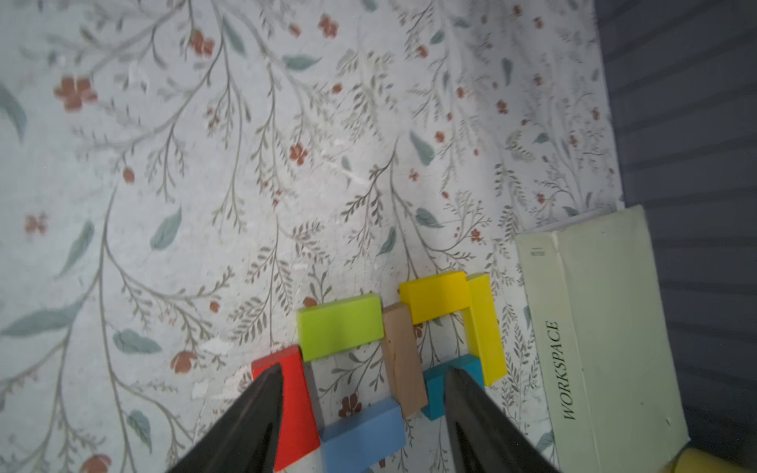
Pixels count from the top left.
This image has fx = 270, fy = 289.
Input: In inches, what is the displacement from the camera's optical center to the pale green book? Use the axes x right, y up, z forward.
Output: (9.9, -3.7, 10.9)
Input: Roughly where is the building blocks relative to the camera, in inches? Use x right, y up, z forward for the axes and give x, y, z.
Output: (1.1, -3.3, 8.1)
